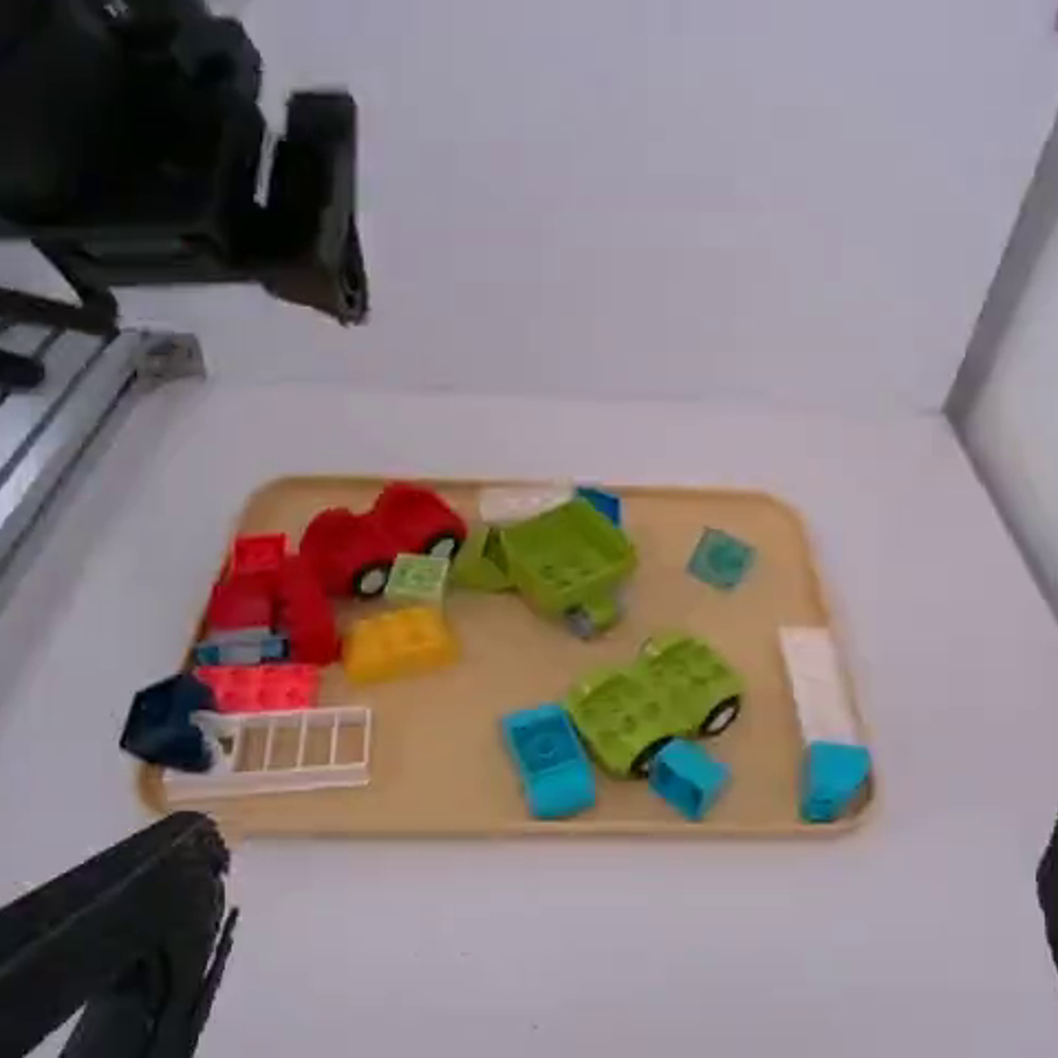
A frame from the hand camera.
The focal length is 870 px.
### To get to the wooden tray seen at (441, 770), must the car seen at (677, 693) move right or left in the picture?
Left.

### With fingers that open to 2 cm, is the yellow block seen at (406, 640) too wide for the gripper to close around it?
Yes.

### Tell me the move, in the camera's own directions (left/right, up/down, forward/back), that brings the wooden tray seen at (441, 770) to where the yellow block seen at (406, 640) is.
Left 2.7 cm, up 6.4 cm, forward 3.5 cm.

